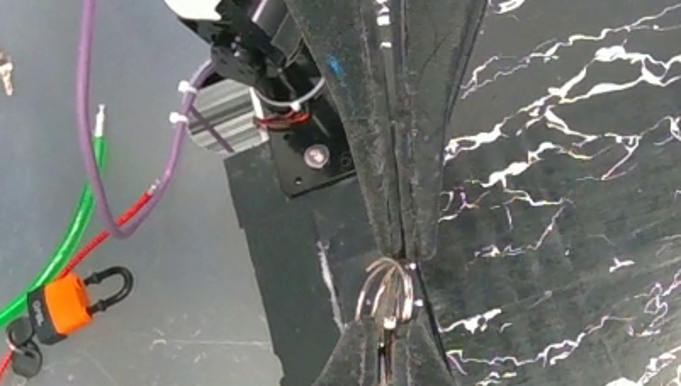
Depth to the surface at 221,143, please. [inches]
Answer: Depth: 24.5in.
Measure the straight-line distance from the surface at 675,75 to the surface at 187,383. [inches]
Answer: It's about 16.7in.
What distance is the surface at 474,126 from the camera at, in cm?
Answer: It's 55.3cm away.
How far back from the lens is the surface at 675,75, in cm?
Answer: 51.5cm from the camera.
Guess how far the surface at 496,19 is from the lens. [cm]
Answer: The depth is 57.8cm.
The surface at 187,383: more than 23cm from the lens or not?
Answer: Yes
